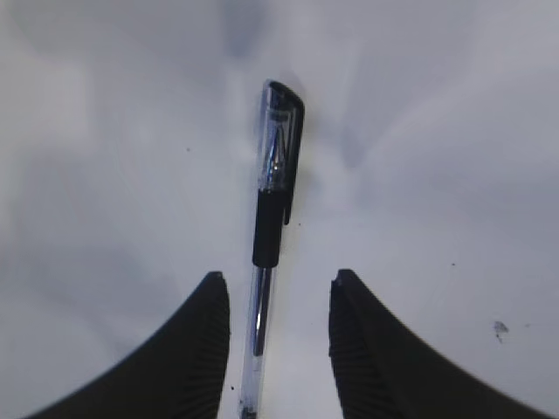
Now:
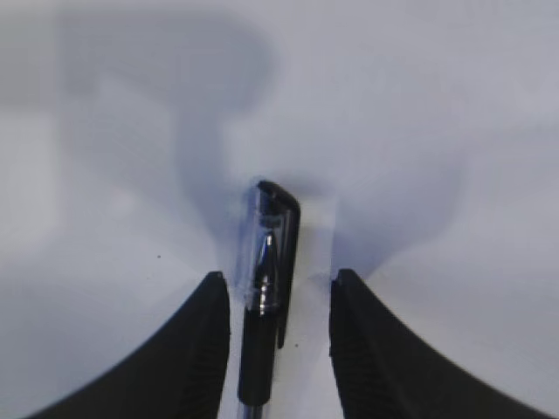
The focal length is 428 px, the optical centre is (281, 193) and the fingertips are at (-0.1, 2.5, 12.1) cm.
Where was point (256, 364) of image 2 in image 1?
[267, 234]
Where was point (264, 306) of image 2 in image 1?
[273, 187]
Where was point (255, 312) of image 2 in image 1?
[266, 191]
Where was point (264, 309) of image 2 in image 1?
[273, 189]
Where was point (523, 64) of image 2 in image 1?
out of view
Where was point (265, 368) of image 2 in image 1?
[274, 237]
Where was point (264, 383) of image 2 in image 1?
[273, 250]
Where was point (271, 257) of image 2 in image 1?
[279, 146]
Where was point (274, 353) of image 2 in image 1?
[281, 228]
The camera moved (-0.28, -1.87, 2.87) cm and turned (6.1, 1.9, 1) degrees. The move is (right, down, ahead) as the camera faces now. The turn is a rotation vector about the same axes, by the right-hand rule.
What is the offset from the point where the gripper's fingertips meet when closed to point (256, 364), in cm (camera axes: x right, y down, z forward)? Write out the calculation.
In image 1: (267, 234)
Lens distortion: small
With the camera's turn undone = (267, 234) rotated by (-6.1, -1.9, -1) degrees = (254, 281)
Parallax in y = 281 − 364 = -83 px
Pixels from centre = 281 − 193 = 88 px
Depth = (focal length × move down − pixels from centre × move ahead) / parallax = (428 × (-1.87) − 88 × 2.87) / (-83) = (-800.36 − 252.56) / (-83) = -1052.92 / (-83) = 12.7 cm
Right of the camera = (x − centre x) × depth / focal length = (256 − 281) × 12.7 / 428 = -0.7 cm
Down from the camera = (y − centre y) × depth / focal length = (364 − 193) × 12.7 / 428 = 5.1 cm
Offset = (right, down, depth) − fingertips = (-0.7, 5.1, 12.7) − (-0.1, 2.5, 12.1) = (-0.6, 2.6, 0.6) cm
If I closed now, would that point be between the fingertips? no
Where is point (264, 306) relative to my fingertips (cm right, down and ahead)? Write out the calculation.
In image 1: (273, 187)
Lens distortion: small
With the camera's turn undone = (273, 187) rotated by (-6.1, -1.9, -1) degrees = (259, 233)
Parallax in y = 233 − 306 = -73 px
Pixels from centre = 233 − 193 = 40 px
Depth = (focal length × move down − pixels from centre × move ahead) / parallax = (428 × (-1.87) − 40 × 2.87) / (-73) = (-800.36 − 114.8) / (-73) = -915.16 / (-73) = 12.5 cm
Right of the camera = (x − centre x) × depth / focal length = (264 − 281) × 12.5 / 428 = -0.5 cm
Down from the camera = (y − centre y) × depth / focal length = (306 − 193) × 12.5 / 428 = 3.3 cm
Offset = (right, down, depth) − fingertips = (-0.5, 3.3, 12.5) − (-0.1, 2.5, 12.1) = (-0.4, 0.8, 0.4) cm
If I closed now, would that point be between the fingertips? yes
